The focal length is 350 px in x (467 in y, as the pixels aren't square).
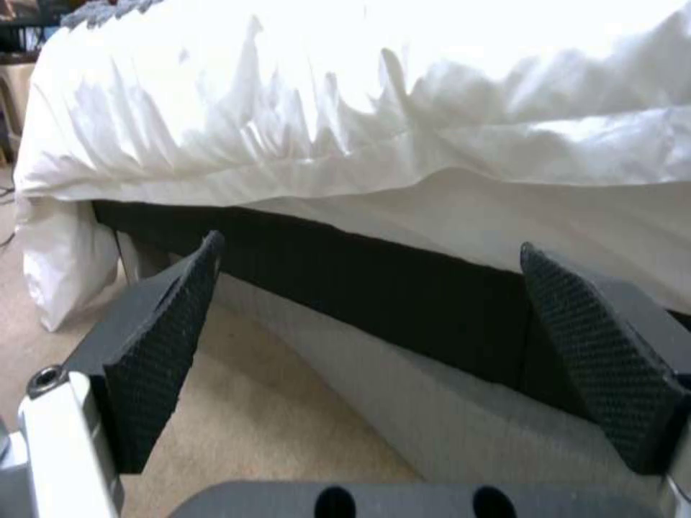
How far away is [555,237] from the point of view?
1.067 feet

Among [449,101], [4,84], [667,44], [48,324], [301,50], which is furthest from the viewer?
[4,84]

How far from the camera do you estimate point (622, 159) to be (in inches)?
9.33

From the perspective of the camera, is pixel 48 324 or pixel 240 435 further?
pixel 48 324

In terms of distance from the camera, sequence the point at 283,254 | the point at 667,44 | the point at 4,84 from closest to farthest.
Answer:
1. the point at 667,44
2. the point at 283,254
3. the point at 4,84

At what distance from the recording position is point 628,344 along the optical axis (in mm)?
79

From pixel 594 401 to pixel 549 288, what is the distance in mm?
27

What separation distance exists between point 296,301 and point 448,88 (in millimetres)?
380

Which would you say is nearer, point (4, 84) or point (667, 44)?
point (667, 44)

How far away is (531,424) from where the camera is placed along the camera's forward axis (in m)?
0.417

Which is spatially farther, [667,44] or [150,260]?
[150,260]

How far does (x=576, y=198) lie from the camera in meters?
0.300

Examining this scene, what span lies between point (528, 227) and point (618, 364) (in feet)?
0.911

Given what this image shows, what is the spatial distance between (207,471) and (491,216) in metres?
0.528

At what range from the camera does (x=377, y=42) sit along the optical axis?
0.323 m

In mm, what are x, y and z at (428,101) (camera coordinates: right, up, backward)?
(67, 102, -298)

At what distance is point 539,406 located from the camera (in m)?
0.418

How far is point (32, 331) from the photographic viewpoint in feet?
2.847

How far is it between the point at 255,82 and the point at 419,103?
22.1cm

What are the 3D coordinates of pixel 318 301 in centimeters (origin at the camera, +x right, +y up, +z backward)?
(-4.9, -4.6, -55.9)

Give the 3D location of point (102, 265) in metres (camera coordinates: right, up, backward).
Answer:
(-0.624, -0.004, -0.884)

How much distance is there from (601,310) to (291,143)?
35.7 cm

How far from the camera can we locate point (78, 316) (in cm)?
90.4
